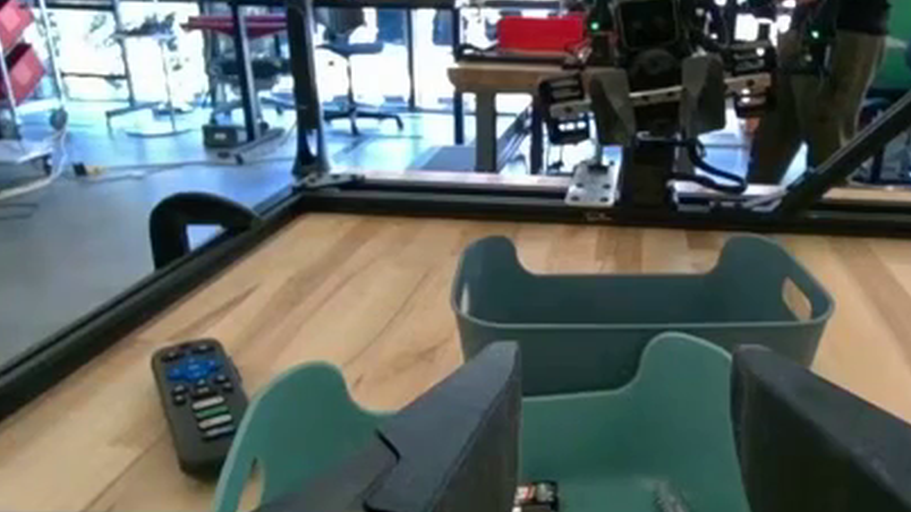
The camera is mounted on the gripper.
Prompt: Figure out whether the black remote lies left or right of the hand.
Response: Left

Prompt: remaining gripper advance to the black remote? Measure in centimeters.
Response: About 27.1 centimetres

